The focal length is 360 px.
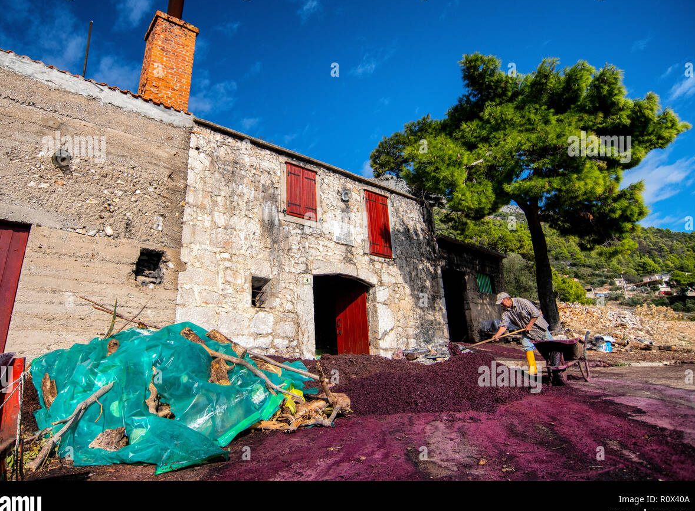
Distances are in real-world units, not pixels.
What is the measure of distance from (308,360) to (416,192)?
6694mm

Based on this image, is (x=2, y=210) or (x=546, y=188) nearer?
(x=2, y=210)

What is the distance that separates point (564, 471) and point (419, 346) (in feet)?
23.7

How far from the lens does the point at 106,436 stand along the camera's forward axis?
3241mm

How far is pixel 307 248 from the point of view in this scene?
8.11 m

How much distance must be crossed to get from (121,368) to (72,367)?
0.78 metres

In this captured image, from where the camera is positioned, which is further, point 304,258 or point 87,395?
point 304,258

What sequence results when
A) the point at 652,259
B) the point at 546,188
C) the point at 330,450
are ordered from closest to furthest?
the point at 330,450 < the point at 546,188 < the point at 652,259

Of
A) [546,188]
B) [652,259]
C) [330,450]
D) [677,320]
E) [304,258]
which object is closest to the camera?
[330,450]

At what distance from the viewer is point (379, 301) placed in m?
9.20

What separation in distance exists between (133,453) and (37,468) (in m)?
0.83

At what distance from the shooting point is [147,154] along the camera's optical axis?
20.6 feet

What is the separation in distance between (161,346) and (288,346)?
137 inches

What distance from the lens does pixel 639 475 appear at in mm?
2419

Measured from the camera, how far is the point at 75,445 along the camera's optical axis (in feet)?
10.7

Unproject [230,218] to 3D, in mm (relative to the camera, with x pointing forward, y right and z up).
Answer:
(7038, -2328, 743)

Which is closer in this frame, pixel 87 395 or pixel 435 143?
pixel 87 395

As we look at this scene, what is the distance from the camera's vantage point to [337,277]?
939 cm

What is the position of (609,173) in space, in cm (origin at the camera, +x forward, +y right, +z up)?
(1014, 720, 227)

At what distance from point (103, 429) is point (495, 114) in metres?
11.6

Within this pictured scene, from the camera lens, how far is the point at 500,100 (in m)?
11.5

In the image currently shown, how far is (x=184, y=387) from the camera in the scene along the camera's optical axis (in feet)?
12.1

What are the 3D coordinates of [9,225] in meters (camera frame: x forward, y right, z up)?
(4.90, -4.76, 0.43)
